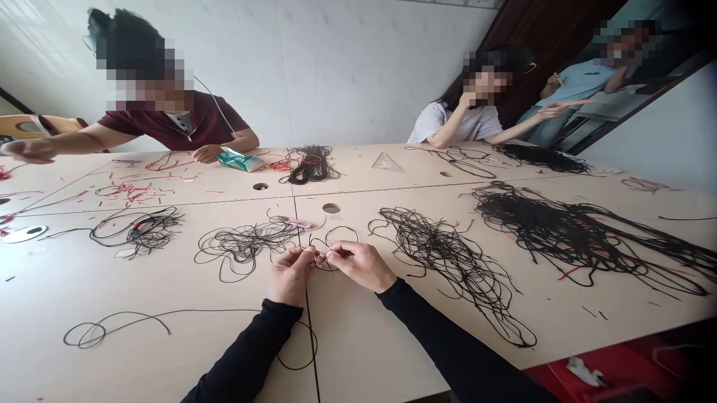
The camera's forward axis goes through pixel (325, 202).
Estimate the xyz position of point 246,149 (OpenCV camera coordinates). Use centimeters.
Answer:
(-36.0, -32.0, 80.7)

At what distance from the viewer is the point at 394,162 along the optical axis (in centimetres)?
77.2

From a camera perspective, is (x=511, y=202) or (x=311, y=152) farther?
(x=311, y=152)

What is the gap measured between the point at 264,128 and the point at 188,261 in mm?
1858

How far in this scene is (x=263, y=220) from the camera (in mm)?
458

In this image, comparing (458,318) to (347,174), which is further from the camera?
(347,174)

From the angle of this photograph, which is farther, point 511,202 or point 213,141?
point 213,141

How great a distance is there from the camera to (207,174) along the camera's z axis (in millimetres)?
663

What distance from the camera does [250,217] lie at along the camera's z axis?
1.539ft

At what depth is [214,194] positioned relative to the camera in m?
0.56

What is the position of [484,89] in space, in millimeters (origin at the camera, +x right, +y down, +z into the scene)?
(685, -646, 759)

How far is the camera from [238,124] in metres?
0.84

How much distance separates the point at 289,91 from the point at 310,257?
1.88 m

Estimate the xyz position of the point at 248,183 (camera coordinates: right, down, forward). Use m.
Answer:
(-0.266, -0.087, 0.616)

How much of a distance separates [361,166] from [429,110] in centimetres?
65.1

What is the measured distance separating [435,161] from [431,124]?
333mm

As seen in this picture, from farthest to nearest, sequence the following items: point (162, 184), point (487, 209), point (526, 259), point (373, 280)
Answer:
point (162, 184), point (487, 209), point (526, 259), point (373, 280)

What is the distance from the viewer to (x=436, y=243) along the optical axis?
40.5 centimetres

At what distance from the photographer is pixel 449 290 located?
32.1 centimetres

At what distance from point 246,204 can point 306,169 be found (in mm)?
296

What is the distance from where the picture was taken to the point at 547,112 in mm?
697

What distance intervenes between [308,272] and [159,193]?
1.916 feet

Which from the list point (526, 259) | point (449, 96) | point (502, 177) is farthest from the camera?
point (449, 96)
